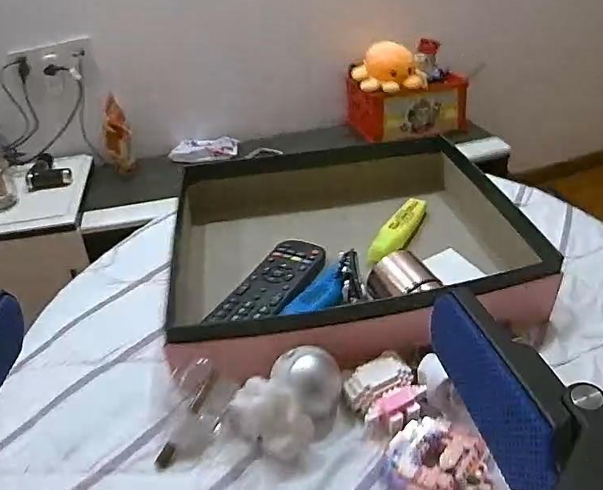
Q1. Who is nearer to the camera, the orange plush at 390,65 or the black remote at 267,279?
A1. The black remote

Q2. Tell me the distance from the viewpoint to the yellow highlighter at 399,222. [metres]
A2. Approx. 0.444 metres

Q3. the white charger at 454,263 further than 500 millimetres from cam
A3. No

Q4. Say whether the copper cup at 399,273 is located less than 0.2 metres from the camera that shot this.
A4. No

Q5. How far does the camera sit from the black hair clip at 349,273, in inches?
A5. Approx. 14.9 inches

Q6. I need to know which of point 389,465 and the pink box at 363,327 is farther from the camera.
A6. The pink box at 363,327

